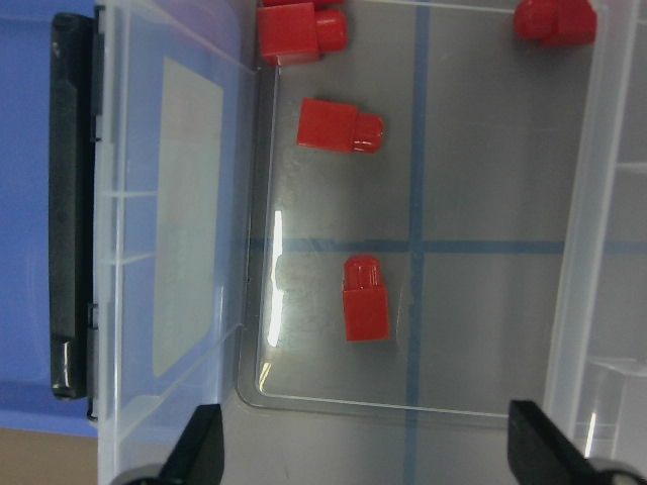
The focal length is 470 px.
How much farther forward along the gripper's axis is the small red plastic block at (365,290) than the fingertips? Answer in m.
Around 0.169 metres to go.

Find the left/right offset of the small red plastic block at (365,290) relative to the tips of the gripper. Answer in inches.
Best guess: 0.5 inches right.

